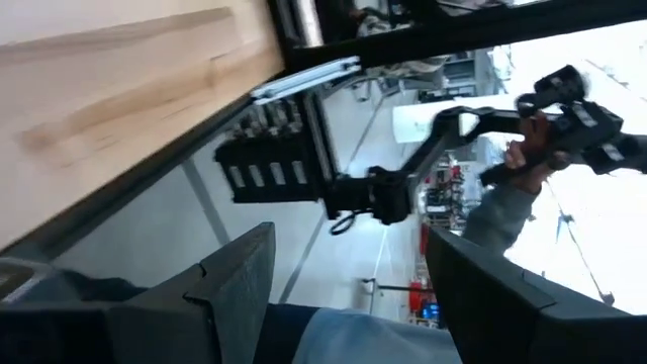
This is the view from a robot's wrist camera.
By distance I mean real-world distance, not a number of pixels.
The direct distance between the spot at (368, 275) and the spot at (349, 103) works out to 2.06 m.
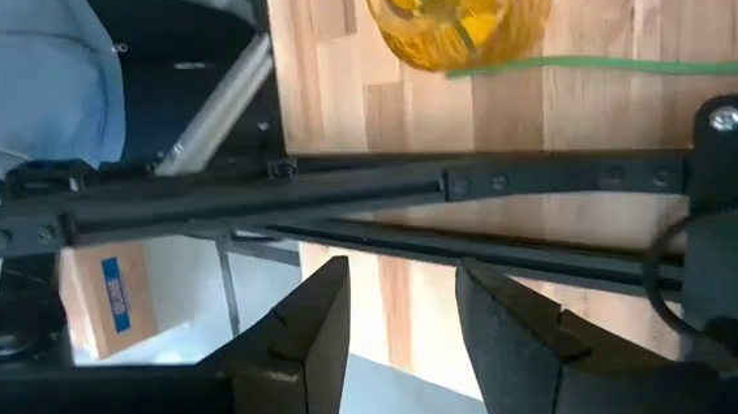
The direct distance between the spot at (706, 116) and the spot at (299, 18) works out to 0.28 m.
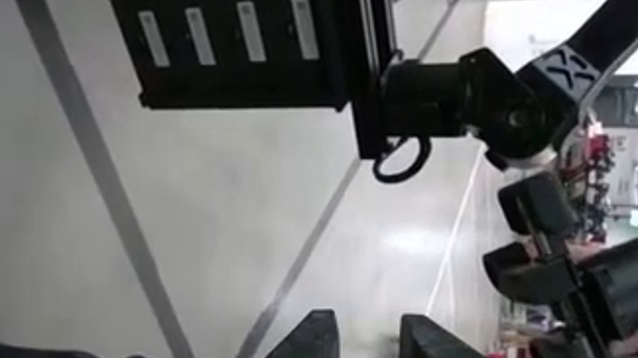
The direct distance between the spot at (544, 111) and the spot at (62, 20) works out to 1.18 m.
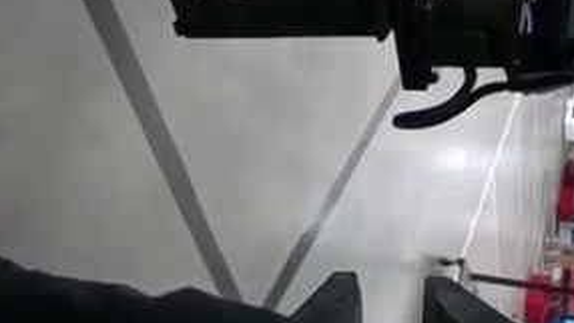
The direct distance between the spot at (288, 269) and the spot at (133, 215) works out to 0.74 m.
